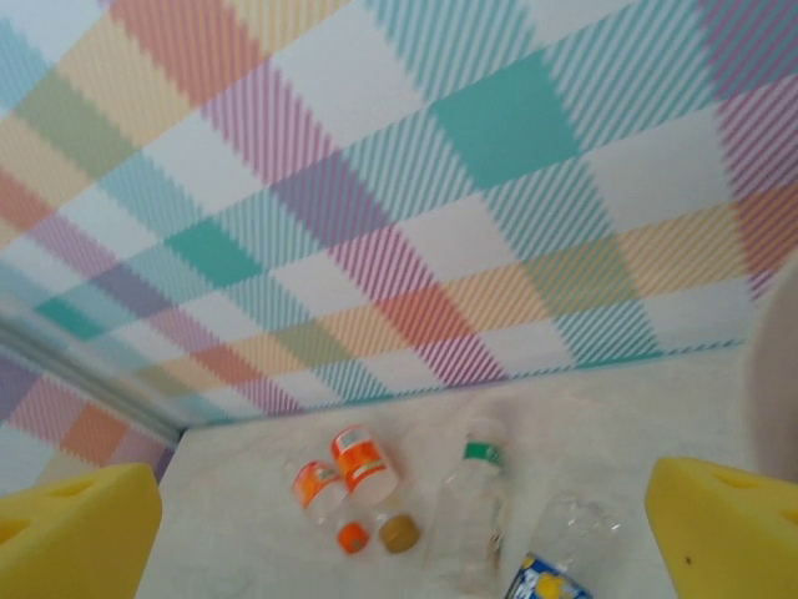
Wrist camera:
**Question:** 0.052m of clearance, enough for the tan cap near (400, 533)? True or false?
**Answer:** True.

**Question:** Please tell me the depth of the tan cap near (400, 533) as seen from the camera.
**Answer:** Estimated at 500mm.

